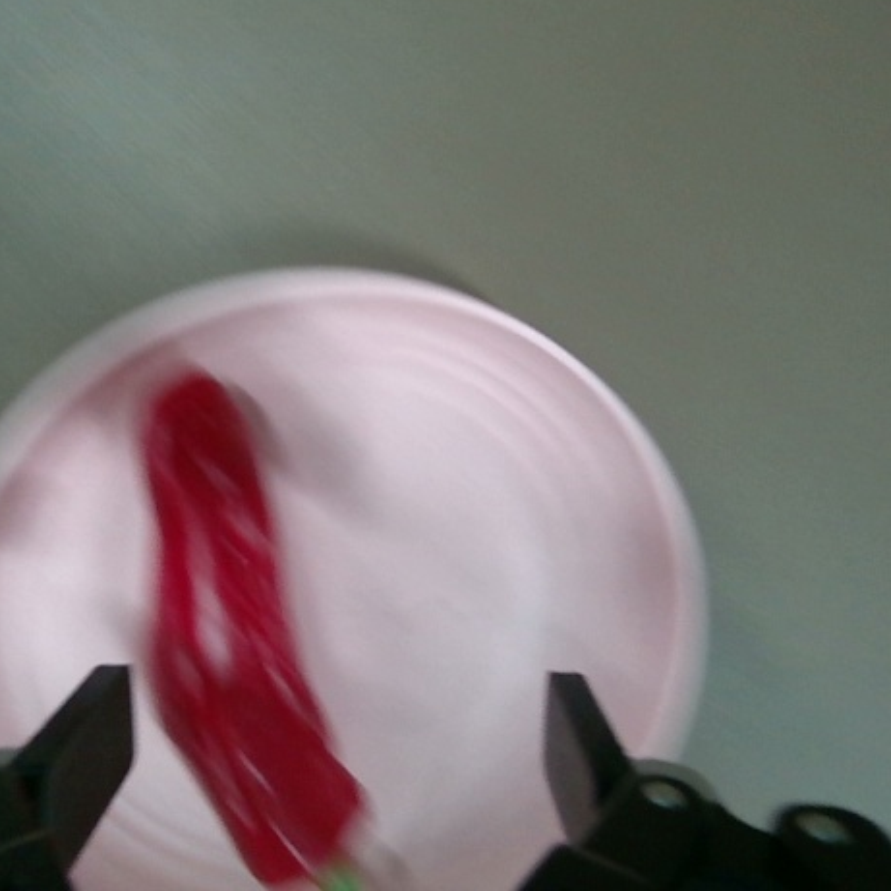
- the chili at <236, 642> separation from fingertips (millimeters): 36
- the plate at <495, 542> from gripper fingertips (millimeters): 70
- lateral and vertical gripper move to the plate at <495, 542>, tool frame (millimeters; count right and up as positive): (41, 28)
